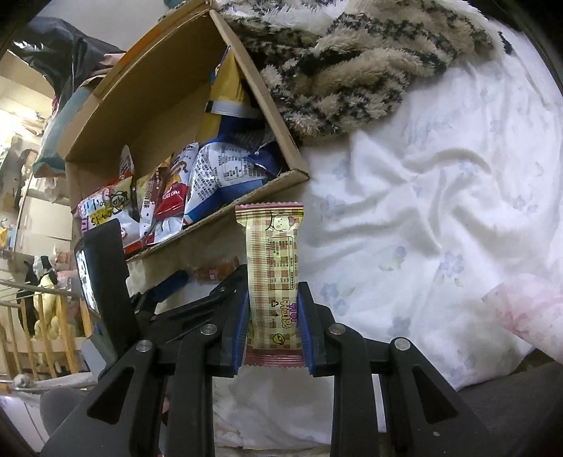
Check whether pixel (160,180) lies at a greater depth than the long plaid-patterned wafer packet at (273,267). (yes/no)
yes
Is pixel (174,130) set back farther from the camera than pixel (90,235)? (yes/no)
yes
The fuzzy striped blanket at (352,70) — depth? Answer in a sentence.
It's roughly 13.9 cm from the lens.
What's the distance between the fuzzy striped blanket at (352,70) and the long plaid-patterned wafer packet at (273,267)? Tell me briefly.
About 17.5 cm apart.
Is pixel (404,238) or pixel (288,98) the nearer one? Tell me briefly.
Closer: pixel (404,238)
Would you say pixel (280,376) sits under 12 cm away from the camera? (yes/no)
no
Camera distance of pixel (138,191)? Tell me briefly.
22.8 cm or so.
